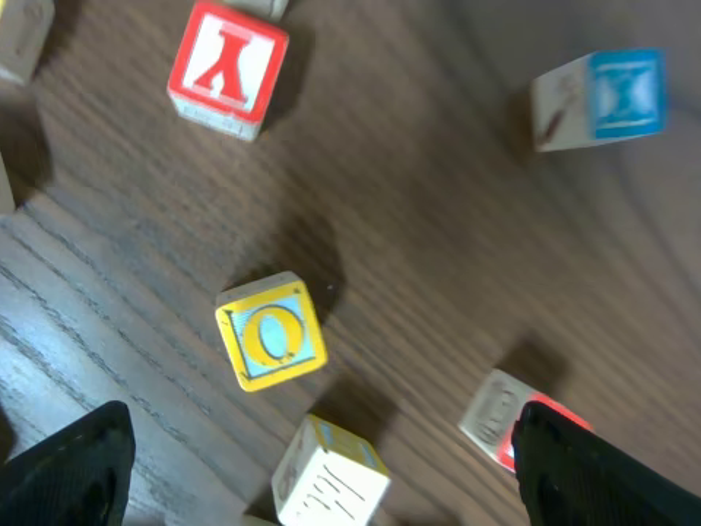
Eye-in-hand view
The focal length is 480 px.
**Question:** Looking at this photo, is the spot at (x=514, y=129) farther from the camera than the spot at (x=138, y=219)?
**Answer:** Yes

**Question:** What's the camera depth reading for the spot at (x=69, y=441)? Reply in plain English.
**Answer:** The spot at (x=69, y=441) is at a depth of 2.9 in.

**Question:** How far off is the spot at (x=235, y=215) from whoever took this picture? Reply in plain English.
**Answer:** The depth of the spot at (x=235, y=215) is 6.9 in.

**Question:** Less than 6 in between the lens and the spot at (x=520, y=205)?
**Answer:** No

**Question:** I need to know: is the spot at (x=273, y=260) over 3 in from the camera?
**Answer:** Yes

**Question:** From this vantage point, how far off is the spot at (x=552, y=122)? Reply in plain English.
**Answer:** From the look of it, the spot at (x=552, y=122) is 7.6 in from the camera.

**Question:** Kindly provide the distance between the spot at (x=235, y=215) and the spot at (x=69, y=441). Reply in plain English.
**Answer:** A straight line from the spot at (x=235, y=215) to the spot at (x=69, y=441) would be 4.4 in long.

